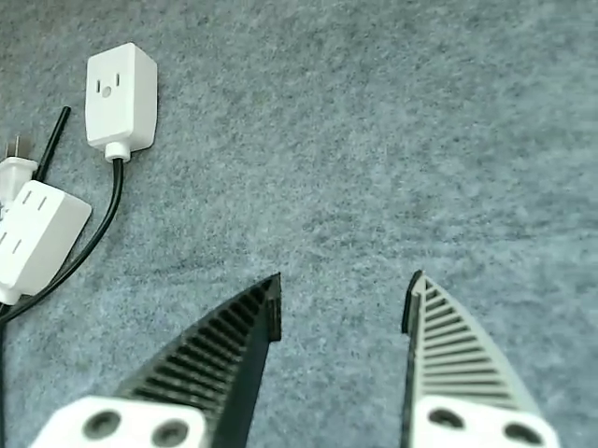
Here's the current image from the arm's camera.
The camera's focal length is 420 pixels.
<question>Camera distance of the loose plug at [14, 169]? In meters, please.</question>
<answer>0.215 m.</answer>
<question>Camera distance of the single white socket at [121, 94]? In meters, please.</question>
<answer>0.198 m.</answer>
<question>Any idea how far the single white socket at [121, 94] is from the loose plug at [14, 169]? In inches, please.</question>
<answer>2.8 in.</answer>
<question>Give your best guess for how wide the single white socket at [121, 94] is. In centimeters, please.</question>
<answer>3.3 cm.</answer>
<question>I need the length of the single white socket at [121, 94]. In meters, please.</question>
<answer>0.056 m.</answer>
